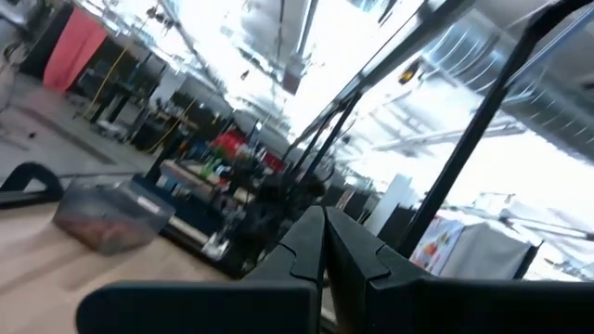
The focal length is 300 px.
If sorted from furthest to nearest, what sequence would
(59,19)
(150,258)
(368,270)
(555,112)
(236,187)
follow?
(59,19) → (555,112) → (236,187) → (150,258) → (368,270)

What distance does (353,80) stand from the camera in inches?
128.92

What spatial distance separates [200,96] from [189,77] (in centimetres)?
34.9

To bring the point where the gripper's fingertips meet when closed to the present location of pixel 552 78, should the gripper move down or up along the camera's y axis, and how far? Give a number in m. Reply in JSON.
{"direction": "up", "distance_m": 0.672}

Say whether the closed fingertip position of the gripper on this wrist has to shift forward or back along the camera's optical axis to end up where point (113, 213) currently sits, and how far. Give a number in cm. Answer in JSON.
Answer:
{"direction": "forward", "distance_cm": 40.0}

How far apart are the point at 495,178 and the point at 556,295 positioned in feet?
15.640

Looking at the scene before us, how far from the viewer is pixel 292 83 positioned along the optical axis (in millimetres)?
4947

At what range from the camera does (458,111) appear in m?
3.667

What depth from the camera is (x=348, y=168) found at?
5082 mm

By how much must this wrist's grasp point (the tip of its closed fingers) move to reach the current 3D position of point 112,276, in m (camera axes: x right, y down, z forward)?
(-0.308, 0.153, 0.367)

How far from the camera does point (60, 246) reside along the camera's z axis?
0.468 m

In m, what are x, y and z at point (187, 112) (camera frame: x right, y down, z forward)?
(-1.877, -0.952, 5.035)

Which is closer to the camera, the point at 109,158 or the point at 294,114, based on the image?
the point at 109,158

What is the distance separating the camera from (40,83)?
461.7 cm

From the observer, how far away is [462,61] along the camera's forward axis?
7.906 ft

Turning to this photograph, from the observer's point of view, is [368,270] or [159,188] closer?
[368,270]

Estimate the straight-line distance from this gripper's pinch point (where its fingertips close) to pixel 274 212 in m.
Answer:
0.512

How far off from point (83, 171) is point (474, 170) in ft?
16.017

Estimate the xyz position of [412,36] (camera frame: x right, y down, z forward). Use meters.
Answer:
(0.772, -0.901, 2.025)

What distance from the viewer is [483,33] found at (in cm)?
217.8

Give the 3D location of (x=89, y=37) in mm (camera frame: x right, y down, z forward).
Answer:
(-3247, -2047, 4611)

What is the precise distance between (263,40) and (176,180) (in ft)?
11.485

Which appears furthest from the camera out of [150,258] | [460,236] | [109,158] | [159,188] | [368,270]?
[109,158]

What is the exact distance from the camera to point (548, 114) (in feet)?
7.461

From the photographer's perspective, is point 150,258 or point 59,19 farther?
point 59,19

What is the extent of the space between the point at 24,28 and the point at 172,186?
11.196 ft

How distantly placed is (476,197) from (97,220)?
15.534 feet
